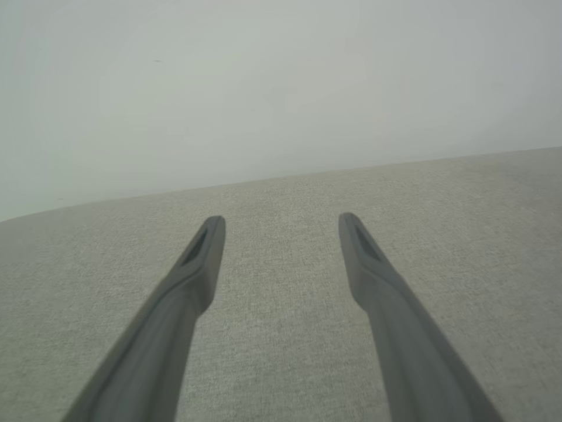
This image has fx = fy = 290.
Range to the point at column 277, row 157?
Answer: It's about 57.8 cm away.
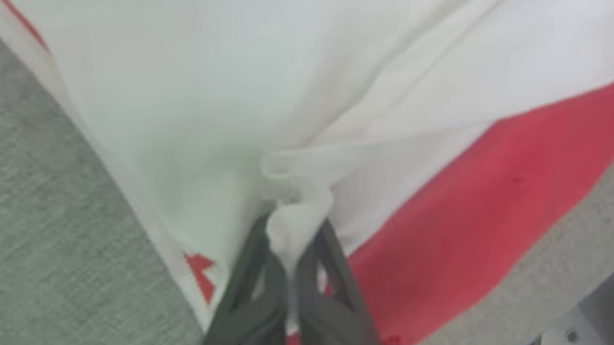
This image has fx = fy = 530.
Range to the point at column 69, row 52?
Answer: It's about 10.1 cm away.
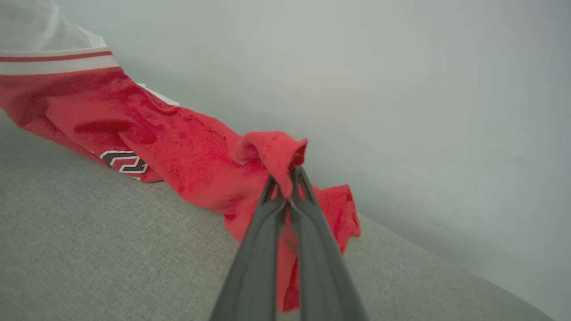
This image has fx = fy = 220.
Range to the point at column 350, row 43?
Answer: It's about 25.5 cm away.
